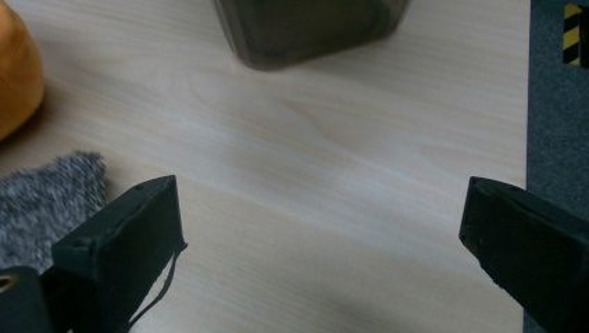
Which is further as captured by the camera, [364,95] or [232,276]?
[364,95]

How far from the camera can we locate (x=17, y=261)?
143 mm

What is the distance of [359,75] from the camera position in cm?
20.5

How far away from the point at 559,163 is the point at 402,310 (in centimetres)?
100.1

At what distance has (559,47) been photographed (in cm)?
105.3

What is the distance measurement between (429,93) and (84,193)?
0.208 m

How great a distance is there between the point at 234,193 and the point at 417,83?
14.0cm

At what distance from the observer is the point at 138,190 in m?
0.078

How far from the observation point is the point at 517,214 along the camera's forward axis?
0.230 feet

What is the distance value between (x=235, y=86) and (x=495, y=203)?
0.552 ft

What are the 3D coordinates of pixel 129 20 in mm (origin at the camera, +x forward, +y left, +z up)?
(237, 129, 117)

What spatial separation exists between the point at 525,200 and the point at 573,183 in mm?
1027

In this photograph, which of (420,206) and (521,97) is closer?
(420,206)

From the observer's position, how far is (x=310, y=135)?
184 millimetres

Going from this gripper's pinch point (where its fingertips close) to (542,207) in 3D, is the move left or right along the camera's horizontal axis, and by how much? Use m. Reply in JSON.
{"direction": "right", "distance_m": 0.048}

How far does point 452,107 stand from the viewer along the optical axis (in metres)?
0.191

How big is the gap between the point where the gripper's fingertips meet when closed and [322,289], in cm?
5.8

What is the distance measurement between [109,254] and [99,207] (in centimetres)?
10.7

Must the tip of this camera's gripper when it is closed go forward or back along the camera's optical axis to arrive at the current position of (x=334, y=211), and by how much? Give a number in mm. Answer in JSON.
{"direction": "forward", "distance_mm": 48}

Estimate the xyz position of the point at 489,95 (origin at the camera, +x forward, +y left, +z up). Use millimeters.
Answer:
(195, -128, 47)

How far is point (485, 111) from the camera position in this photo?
0.190 metres

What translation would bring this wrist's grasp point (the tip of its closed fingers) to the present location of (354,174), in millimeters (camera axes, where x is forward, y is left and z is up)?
(58, -26, 4)

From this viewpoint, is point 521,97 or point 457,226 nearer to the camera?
point 457,226

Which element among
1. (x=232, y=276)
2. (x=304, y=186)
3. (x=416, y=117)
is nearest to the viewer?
(x=232, y=276)

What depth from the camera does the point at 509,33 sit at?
21.9 centimetres

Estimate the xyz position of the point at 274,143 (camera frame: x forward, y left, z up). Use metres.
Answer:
(0.181, 0.011, 0.014)

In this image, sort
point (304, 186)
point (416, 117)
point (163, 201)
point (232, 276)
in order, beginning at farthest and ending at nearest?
1. point (416, 117)
2. point (304, 186)
3. point (232, 276)
4. point (163, 201)
